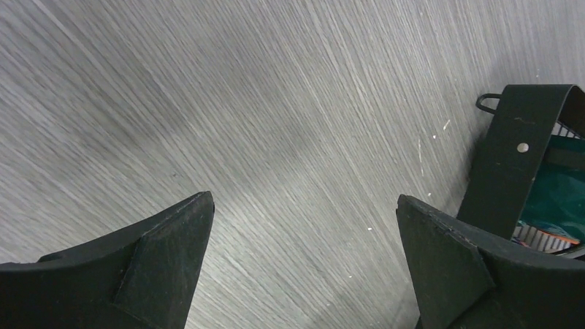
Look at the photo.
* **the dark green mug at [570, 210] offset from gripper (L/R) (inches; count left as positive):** -8.2
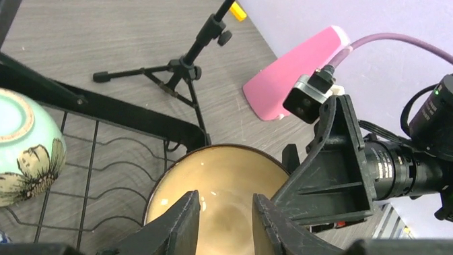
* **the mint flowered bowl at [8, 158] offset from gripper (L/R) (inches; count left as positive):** 7.2
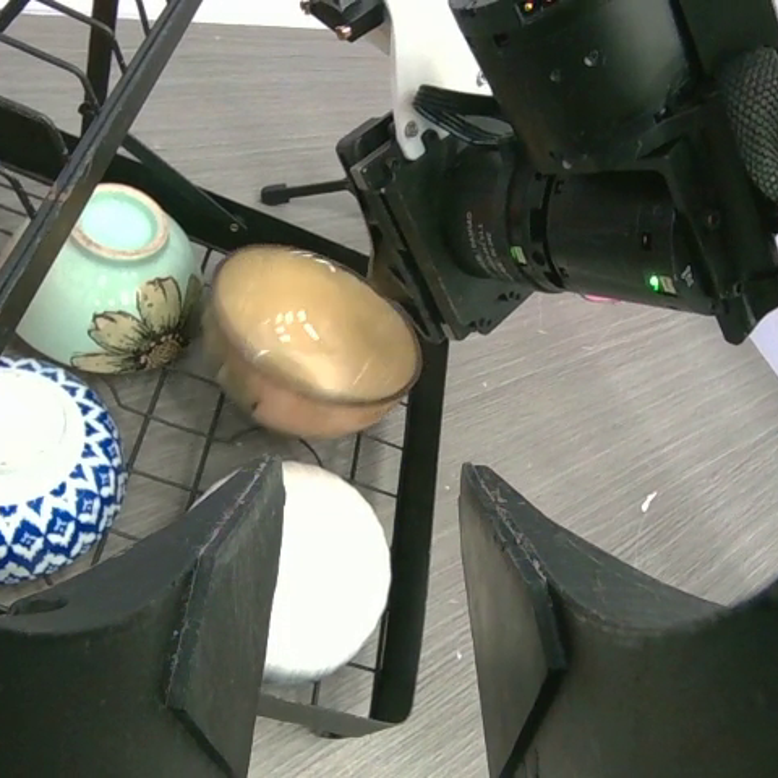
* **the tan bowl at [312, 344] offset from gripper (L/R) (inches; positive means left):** 1.6
